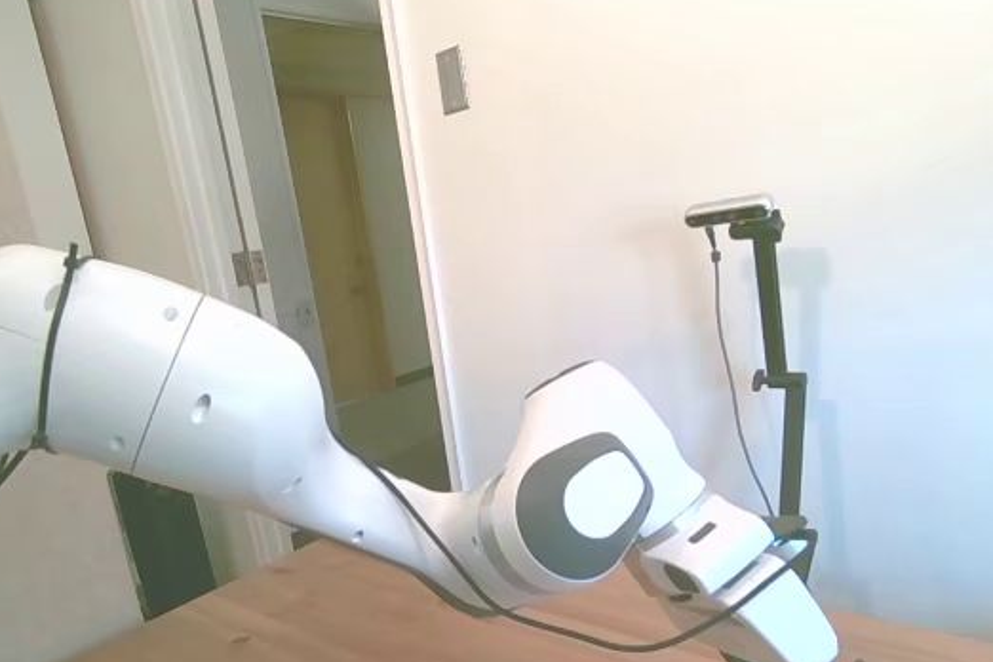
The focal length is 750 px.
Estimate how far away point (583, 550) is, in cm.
46.5
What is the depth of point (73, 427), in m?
0.380
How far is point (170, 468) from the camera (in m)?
0.397
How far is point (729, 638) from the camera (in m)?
0.549
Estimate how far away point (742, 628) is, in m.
0.511
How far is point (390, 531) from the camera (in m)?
0.537
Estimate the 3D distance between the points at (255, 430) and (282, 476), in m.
0.040
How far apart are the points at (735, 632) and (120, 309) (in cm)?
44.2
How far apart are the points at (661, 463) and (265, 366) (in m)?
0.283
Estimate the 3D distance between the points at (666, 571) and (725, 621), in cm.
6.1
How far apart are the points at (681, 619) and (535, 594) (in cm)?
18.5
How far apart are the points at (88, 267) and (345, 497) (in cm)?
21.6
